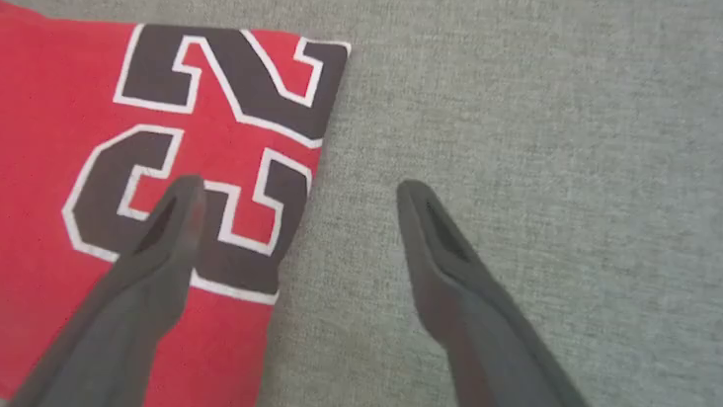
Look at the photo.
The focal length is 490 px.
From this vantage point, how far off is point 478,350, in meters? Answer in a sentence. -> The distance from the camera to point 478,350 is 0.078 meters.
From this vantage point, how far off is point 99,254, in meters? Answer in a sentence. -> The distance from the camera to point 99,254 is 0.138 meters.
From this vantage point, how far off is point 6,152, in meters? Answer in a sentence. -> The distance from the camera to point 6,152 is 0.151 meters.
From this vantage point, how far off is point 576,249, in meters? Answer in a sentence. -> The distance from the camera to point 576,249 is 0.154 meters.
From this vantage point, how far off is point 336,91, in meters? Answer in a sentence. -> The distance from the camera to point 336,91 is 0.161 meters.
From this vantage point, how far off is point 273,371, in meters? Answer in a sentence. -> The distance from the camera to point 273,371 is 0.163 meters.
